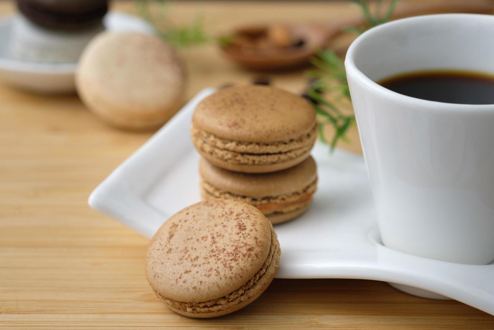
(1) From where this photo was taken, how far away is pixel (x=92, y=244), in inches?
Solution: 12.6 inches.
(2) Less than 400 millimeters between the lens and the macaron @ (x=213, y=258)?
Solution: Yes.
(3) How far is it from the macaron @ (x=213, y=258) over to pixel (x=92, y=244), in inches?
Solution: 2.9 inches.
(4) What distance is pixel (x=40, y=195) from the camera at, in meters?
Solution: 0.356 meters.
